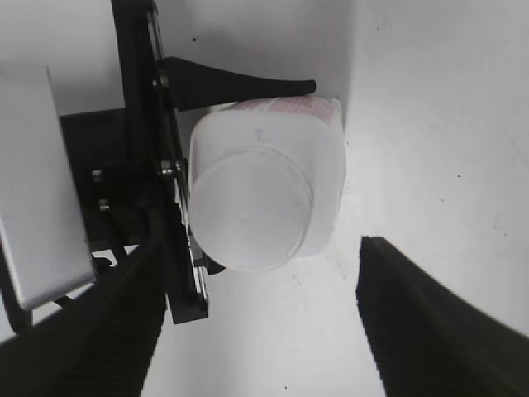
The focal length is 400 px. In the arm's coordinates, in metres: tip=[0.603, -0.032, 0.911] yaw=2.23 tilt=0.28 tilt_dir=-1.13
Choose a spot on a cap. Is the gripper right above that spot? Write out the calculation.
Cap: pixel (252, 207)
Spot straight below the gripper: (266, 259)
Gap right in the image ≈ -0.005 m
Gap up in the image ≈ 0.016 m
Image right, in the arm's axes = (cos(yaw), sin(yaw)) = (cos(2.23), sin(2.23)) = (-0.612, 0.790)
Image up, in the arm's axes = (-sin(yaw), cos(yaw)) = (-0.790, -0.612)
Move = gap right × image right + gap up × image up = -0.005 × (-0.612, 0.790) + 0.016 × (-0.790, -0.612) = (-0.010, -0.014) m
Goal = tip + move = (0.603, -0.032) + (-0.010, -0.014) = (0.593, -0.046) m
Length of the move = √((-0.010)² + (-0.014)²) = 0.017 m
Lined up (within 0.02 m)? 0.017 < 0.02, so yes
